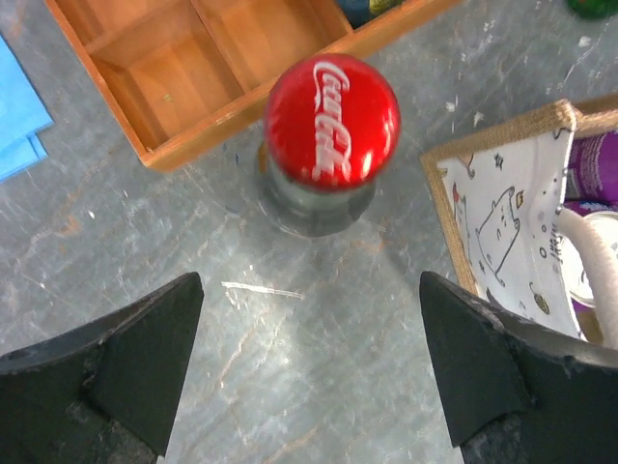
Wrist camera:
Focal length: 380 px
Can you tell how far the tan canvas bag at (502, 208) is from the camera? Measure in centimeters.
around 21.7 cm
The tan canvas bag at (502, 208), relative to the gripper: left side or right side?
right
